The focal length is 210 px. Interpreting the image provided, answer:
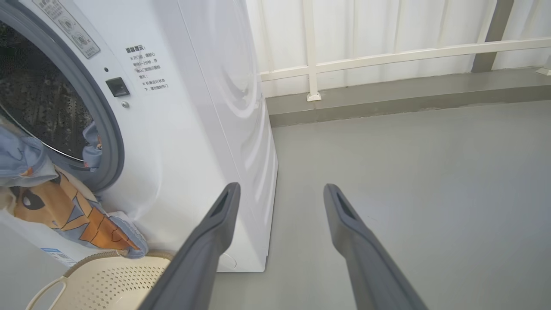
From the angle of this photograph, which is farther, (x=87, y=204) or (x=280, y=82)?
(x=280, y=82)

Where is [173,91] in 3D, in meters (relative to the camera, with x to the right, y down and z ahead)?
(-0.110, -0.066, 0.222)

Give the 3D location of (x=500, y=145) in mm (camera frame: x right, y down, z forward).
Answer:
(702, -22, 621)

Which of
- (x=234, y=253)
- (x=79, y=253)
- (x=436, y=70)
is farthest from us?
(x=436, y=70)

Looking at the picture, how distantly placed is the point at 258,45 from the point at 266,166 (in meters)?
0.610

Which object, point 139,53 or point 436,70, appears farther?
point 436,70

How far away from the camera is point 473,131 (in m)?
0.704

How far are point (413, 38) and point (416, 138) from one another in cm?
47.1

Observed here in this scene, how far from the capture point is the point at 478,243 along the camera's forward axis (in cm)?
41.0

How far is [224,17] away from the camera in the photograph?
1.111ft

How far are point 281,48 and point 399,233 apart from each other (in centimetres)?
81.6

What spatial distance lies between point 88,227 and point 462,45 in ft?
4.474

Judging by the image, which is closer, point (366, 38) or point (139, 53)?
point (139, 53)

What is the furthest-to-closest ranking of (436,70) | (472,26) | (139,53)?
1. (436,70)
2. (472,26)
3. (139,53)

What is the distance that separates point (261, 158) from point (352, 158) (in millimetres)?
360

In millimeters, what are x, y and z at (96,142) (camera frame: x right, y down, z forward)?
(-334, -19, 378)

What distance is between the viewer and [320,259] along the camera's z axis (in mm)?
454

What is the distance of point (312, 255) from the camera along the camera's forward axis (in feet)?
1.528

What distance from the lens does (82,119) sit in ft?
1.690

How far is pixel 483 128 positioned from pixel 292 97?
75.8 centimetres

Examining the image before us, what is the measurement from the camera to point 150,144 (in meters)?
0.280

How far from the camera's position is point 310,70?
92.0cm

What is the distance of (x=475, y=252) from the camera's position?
39.8cm
